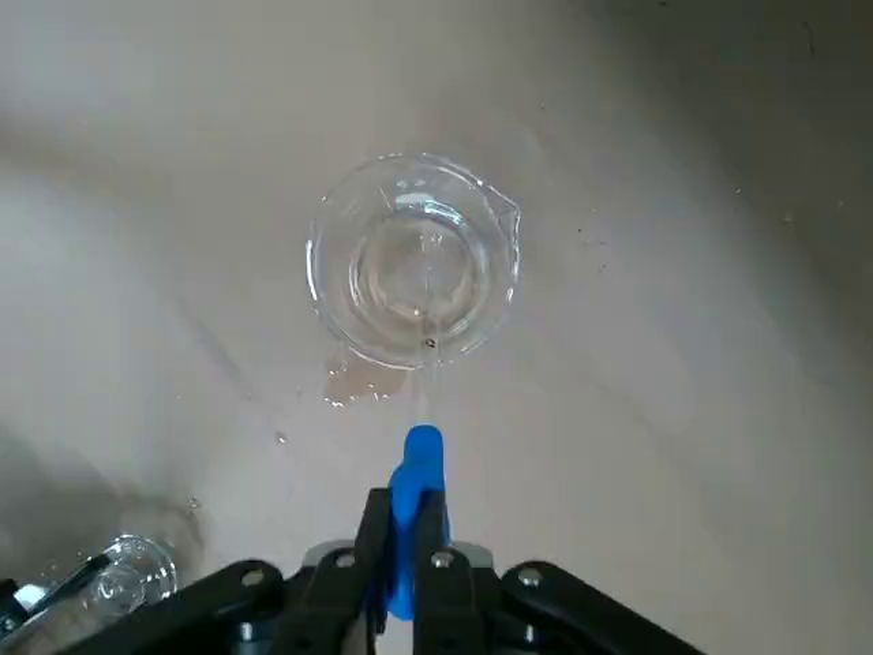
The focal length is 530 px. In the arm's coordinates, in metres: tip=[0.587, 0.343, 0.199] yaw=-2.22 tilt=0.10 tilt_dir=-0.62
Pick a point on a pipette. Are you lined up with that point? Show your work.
Pipette: at (427, 390)
Going straight down, the gripper lands at: (427, 408)
Offset right in the picture: about 0.000 m
Offset up in the picture: about 0.011 m
Picture right, in the arm's axes = (cos(yaw), sin(yaw)) = (cos(-2.22), sin(-2.22)) = (-0.605, -0.797)
Picture up, in the arm's axes = (-sin(yaw), cos(yaw)) = (0.797, -0.605)
Move = offset right * picture right + offset up * picture up = 0.000 * (-0.605, -0.797) + 0.011 * (0.797, -0.605) = (0.009, -0.007) m
Goal = tip + move = (0.587, 0.343) + (0.009, -0.007) = (0.596, 0.336) m
Length of the move = sqrt(0.009^2 + (-0.007)^2) = 0.011 m
Lined up (within 0.02 m)? 0.011 < 0.02, so yes
